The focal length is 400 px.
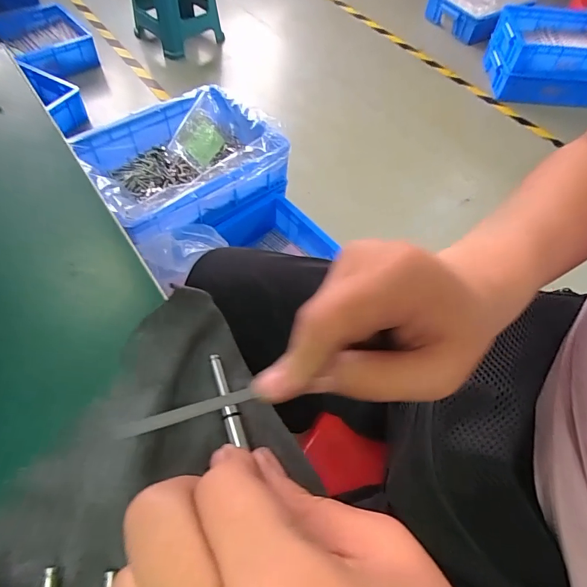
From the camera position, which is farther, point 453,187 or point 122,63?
point 453,187

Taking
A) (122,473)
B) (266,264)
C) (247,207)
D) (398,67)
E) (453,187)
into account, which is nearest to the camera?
(122,473)

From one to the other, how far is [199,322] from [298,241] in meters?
0.805

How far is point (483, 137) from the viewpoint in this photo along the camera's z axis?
1.591 metres

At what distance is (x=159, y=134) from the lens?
36.41 inches

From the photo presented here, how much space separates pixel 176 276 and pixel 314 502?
24.36 inches

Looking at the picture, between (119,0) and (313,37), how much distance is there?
2.295ft

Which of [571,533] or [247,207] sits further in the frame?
[247,207]

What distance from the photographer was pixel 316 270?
1.456ft

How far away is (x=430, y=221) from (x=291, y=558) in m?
1.807

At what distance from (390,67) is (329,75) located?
0.775ft

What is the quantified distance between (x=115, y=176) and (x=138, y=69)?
2.449 ft

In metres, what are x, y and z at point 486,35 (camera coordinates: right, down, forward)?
(0.775, -1.034, 1.623)

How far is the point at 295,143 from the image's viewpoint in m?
1.538

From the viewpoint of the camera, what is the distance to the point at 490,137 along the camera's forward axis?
1.589 m

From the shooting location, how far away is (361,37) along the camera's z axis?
1570 millimetres

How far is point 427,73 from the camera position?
1.511m

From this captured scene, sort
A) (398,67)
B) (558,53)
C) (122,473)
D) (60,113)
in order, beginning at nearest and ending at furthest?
(122,473)
(60,113)
(558,53)
(398,67)

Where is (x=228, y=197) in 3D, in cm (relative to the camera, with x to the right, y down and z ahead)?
(-14.3, -21.0, 89.0)

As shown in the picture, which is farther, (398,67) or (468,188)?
(468,188)

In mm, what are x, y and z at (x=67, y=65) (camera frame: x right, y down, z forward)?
(-716, -720, 1281)

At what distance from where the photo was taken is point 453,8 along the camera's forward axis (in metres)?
1.594

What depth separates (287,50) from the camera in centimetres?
151.4
